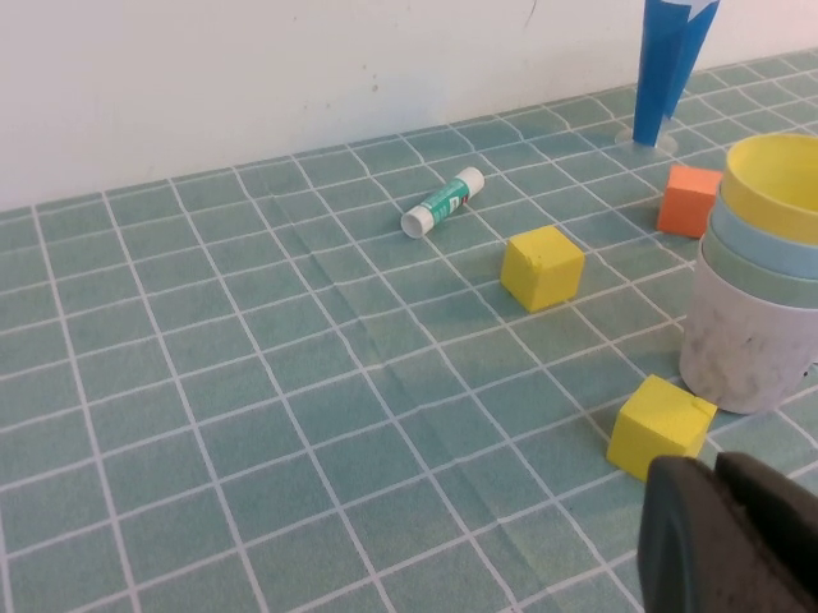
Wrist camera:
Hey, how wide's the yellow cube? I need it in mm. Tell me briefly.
Probably around 44 mm.

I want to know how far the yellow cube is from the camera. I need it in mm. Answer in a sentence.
The camera is 365 mm from the yellow cube.

